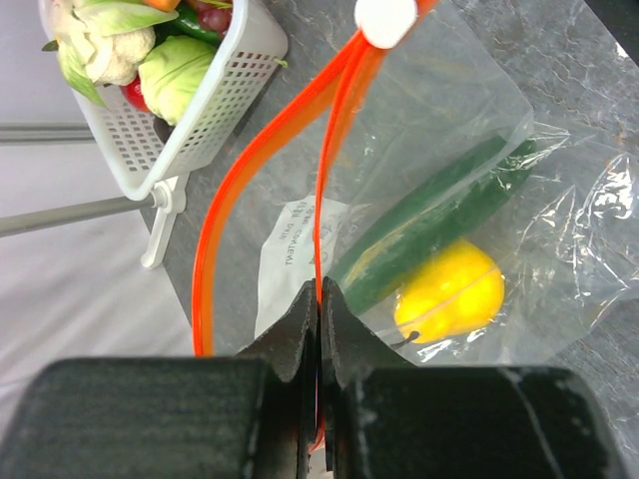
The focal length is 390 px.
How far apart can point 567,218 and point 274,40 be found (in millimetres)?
290

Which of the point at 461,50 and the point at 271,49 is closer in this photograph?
the point at 461,50

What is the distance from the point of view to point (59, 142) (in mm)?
748

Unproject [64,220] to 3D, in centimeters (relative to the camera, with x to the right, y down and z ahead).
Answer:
(-34.7, -2.8, 51.7)

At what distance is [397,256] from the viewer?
9.30 inches

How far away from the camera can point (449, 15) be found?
0.290 m

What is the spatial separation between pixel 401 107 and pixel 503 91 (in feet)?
0.277

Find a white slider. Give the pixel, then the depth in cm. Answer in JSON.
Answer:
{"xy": [384, 18], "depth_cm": 10.5}

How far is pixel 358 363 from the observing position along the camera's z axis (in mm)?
78

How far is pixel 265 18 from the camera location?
1.114ft

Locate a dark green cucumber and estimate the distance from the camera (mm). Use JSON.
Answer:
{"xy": [440, 214], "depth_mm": 238}

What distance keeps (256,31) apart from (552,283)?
30.7 centimetres

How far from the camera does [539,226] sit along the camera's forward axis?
0.914ft

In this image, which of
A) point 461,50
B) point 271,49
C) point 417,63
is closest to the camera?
point 461,50

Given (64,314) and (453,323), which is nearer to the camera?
(453,323)

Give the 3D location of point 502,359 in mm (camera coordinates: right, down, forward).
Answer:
(142, 95, 312)

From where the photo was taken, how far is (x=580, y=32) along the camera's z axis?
0.785 feet

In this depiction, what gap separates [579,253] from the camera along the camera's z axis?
0.265 metres

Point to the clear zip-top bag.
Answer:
(499,150)

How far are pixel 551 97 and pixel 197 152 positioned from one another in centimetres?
34.7

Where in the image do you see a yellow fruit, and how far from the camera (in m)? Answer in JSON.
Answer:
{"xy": [451, 292], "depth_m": 0.248}
